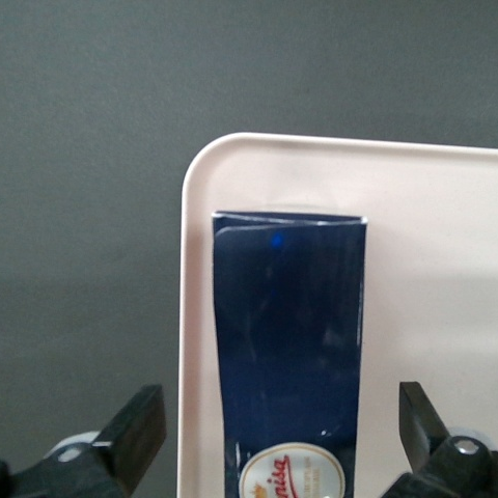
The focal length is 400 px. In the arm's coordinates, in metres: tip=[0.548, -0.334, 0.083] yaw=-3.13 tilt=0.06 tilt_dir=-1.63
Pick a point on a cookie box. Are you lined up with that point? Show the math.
Cookie box: pixel (289, 332)
Where the gripper would land: (278, 383)
Offset right in the picture: about 0.007 m
Offset up in the picture: about 0.037 m
Picture right, in the arm's axes = (cos(yaw), sin(yaw)) = (cos(-3.13), sin(-3.13)) = (-1.000, -0.012)
Picture up, in the arm's axes = (-sin(yaw), cos(yaw)) = (0.012, -1.000)
Move = offset right * picture right + offset up * picture up = 0.007 * (-1.000, -0.012) + 0.037 * (0.012, -1.000) = (-0.007, -0.037) m
Target = tip + move = (0.548, -0.334) + (-0.007, -0.037) = (0.541, -0.371) m
Distance to move = sqrt((-0.007)^2 + (-0.037)^2) = 0.038 m
Lined up (within 0.02 m)? 0.038 >= 0.02, so no
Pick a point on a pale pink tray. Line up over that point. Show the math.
Pale pink tray: pixel (492, 260)
Where the gripper would land: (278, 383)
Offset right in the picture: about 0.119 m
Offset up in the picture: about 0.039 m
Picture right, in the arm's axes = (cos(yaw), sin(yaw)) = (cos(-3.13), sin(-3.13)) = (-1.000, -0.012)
Picture up, in the arm's axes = (-sin(yaw), cos(yaw)) = (0.012, -1.000)
Move = offset right * picture right + offset up * picture up = 0.119 * (-1.000, -0.012) + 0.039 * (0.012, -1.000) = (-0.119, -0.040) m
Target = tip + move = (0.548, -0.334) + (-0.119, -0.040) = (0.429, -0.374) m
Distance to move = sqrt((-0.119)^2 + (-0.040)^2) = 0.126 m
Lined up before the move (within 0.02 m)? 0.126 >= 0.02, so no
